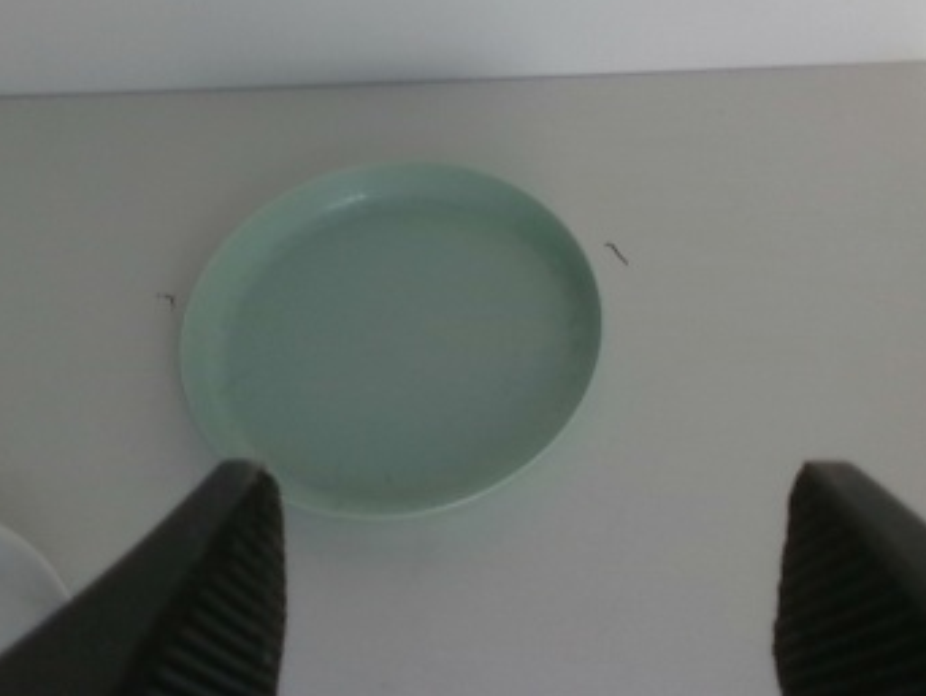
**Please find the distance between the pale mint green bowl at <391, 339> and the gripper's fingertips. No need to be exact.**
43cm

